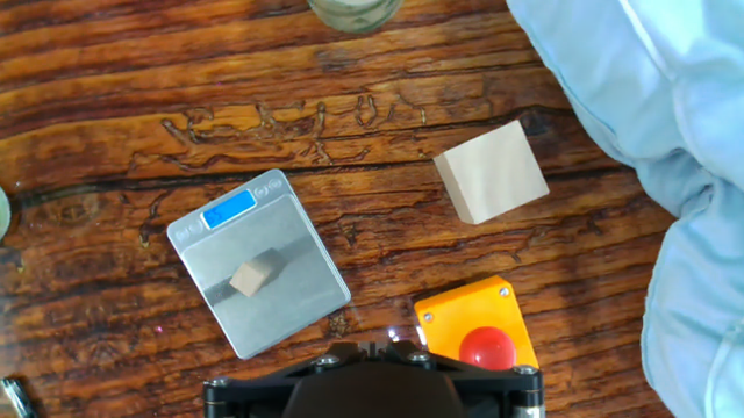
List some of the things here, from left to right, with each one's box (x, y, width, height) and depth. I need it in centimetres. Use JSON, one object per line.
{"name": "silver digital scale", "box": [167, 170, 183, 189], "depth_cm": 40.8}
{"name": "orange box", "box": [414, 276, 124, 91], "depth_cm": 36.1}
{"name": "wooden cube", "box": [434, 121, 115, 103], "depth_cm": 36.2}

